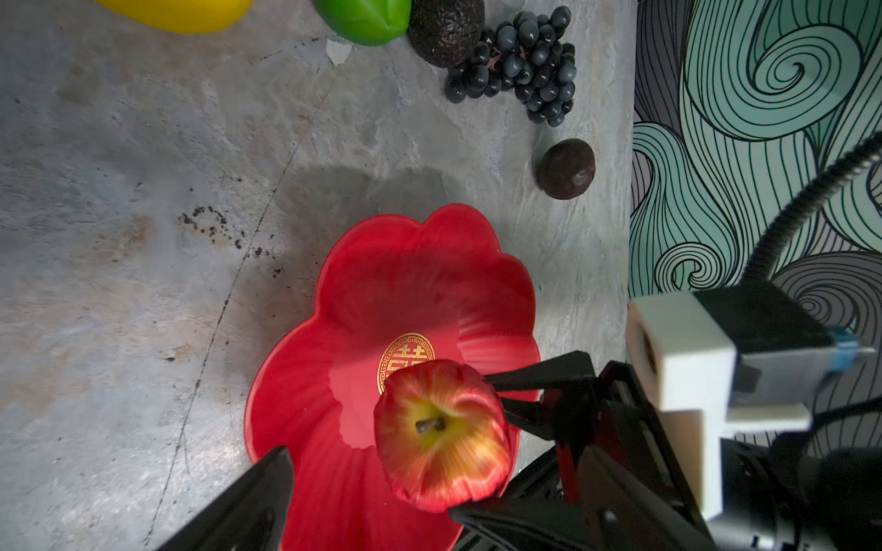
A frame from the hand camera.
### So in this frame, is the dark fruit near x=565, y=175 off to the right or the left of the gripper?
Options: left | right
right

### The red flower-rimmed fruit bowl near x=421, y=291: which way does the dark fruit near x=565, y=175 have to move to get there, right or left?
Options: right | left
left

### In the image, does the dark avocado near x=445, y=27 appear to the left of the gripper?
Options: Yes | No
No

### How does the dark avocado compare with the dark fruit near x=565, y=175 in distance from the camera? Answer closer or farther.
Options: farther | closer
closer

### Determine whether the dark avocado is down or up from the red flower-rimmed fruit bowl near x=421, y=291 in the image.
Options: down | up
up

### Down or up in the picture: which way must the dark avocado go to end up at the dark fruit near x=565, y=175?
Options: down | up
down

